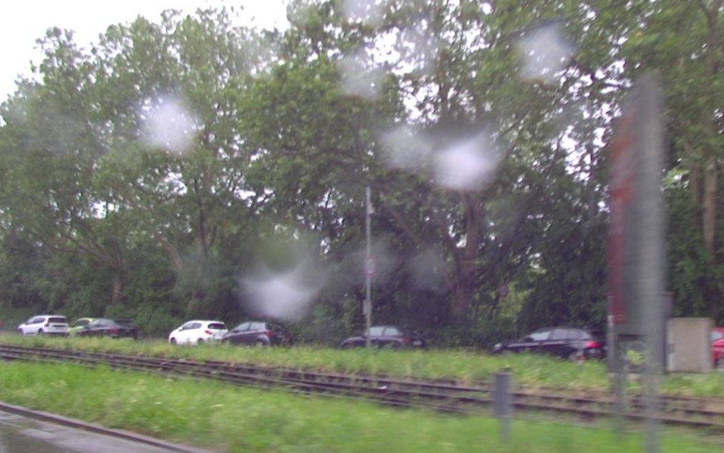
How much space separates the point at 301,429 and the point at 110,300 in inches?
2086

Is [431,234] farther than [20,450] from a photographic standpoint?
Yes

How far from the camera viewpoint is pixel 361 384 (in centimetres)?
1881

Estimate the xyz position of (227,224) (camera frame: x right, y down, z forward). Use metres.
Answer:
(-7.79, -0.07, 43.33)

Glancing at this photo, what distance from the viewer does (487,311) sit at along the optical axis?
39.6m

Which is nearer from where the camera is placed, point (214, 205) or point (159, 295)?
point (214, 205)

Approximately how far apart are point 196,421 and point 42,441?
255 cm

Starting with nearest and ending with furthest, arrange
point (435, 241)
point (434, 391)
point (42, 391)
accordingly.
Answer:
point (42, 391) → point (434, 391) → point (435, 241)

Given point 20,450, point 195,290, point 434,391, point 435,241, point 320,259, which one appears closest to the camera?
point 20,450

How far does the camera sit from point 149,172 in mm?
39244

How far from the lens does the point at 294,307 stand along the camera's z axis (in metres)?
42.6

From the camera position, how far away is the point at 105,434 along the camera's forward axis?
9.83 meters

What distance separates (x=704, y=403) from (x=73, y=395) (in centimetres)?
1123

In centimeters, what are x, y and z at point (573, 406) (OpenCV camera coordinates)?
(427, 352, 1426)

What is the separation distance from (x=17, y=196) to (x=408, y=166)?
34.6 m

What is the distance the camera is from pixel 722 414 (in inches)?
489

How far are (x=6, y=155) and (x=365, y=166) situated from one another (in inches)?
1067

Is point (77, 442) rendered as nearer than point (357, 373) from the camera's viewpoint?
Yes

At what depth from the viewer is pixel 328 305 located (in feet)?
126

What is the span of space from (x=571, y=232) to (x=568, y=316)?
3495 mm

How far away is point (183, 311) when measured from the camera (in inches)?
2134

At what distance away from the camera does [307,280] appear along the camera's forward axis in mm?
41302

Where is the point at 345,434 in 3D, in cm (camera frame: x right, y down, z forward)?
(-20, 248, 883)
